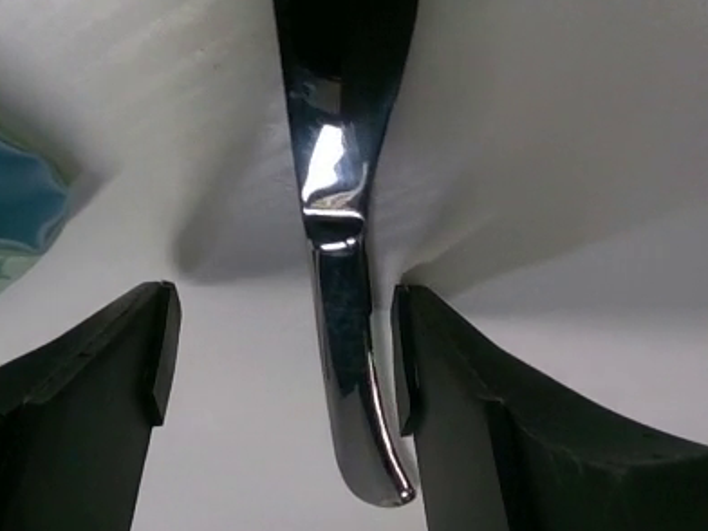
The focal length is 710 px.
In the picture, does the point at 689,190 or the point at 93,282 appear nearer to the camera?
the point at 689,190

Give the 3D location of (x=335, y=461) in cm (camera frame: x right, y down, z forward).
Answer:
(-0.6, 5.5, 20.4)

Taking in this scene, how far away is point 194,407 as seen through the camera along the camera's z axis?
192mm

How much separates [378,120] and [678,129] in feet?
0.15

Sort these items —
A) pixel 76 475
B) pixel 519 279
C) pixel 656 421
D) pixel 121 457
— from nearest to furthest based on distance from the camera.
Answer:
pixel 76 475
pixel 121 457
pixel 519 279
pixel 656 421

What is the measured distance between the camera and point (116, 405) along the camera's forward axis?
0.11m

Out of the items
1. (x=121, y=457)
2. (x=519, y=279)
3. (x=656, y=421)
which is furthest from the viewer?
(x=656, y=421)

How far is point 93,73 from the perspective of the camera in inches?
4.57

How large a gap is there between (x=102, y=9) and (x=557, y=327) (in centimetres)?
10.7

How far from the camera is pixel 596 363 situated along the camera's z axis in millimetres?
158

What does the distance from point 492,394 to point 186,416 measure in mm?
126

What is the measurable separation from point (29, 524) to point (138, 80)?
2.79 inches

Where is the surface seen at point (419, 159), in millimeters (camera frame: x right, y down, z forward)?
(11, -18, 122)

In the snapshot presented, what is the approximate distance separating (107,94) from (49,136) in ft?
0.06

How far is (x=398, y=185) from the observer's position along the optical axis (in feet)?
0.41

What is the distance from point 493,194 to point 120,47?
6.8 cm

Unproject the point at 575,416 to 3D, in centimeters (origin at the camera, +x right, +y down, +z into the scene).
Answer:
(2.5, 1.7, 8.4)

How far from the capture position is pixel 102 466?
106 mm

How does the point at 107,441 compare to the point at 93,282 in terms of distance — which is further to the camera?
the point at 93,282

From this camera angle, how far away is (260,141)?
4.85 inches

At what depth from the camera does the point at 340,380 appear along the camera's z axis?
0.557 ft

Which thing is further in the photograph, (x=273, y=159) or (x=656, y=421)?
(x=656, y=421)

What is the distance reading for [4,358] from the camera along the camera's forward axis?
0.19 metres
